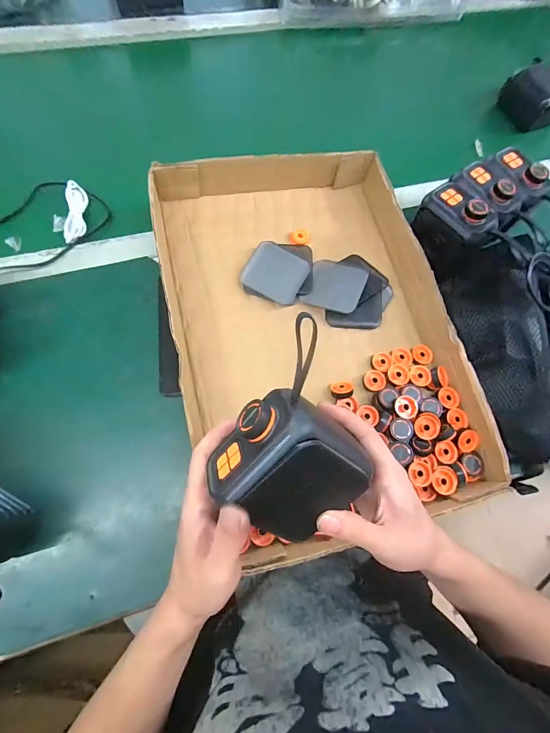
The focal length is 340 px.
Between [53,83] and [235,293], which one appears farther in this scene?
[53,83]

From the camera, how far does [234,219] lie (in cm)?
46.7

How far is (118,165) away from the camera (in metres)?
0.79

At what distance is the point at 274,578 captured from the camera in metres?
0.41

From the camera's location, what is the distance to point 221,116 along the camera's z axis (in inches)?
32.06

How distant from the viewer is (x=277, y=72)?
759mm

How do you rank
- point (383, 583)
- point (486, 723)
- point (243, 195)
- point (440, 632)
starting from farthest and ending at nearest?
point (243, 195)
point (383, 583)
point (440, 632)
point (486, 723)

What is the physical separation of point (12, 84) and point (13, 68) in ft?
0.09

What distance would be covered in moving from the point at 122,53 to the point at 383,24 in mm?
527

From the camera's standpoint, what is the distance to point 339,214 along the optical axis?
19.40 inches

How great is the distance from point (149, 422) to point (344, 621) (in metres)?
0.28

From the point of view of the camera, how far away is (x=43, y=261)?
0.44 meters

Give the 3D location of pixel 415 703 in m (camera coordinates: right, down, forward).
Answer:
(0.091, 0.219, 0.220)

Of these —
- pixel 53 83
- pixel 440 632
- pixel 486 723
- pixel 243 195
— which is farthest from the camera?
pixel 53 83

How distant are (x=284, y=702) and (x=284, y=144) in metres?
1.01

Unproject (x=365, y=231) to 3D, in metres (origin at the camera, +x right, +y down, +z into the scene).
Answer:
(0.129, -0.191, 0.482)

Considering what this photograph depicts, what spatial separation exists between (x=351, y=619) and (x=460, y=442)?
21.4 centimetres

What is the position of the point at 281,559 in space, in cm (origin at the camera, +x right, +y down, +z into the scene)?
(0.6, 17.5, 30.7)

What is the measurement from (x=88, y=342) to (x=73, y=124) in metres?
0.60

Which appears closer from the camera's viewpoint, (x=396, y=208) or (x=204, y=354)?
(x=204, y=354)

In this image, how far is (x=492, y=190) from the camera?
412 millimetres

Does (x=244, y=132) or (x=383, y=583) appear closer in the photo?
(x=383, y=583)

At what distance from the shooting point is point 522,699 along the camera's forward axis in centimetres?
21.2
